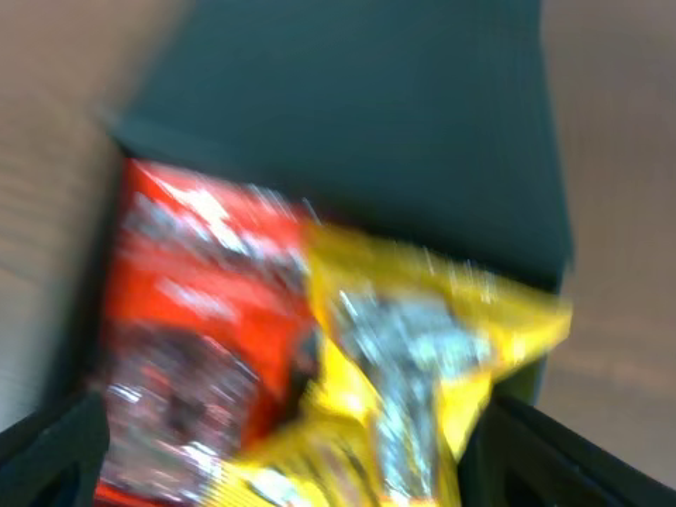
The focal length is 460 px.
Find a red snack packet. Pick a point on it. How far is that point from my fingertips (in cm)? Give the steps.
Where the fingertips would meet: pixel (285, 415), depth: about 9.5 cm
Red snack packet: pixel (209, 318), depth: about 20.3 cm
Ahead = object depth - fingertip depth = 20.3 - 9.5 = 10.8 cm
Right of the fingertips: about -3.5 cm
Down from the fingertips: about -0.5 cm
Distance = sqrt(ahead^2 + right^2 + down^2) = sqrt(10.8^2 + (-3.5)^2 + (-0.5)^2) = 11.4 cm
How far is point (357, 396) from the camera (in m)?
0.190
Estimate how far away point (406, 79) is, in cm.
22.2
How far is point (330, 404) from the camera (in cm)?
19.7
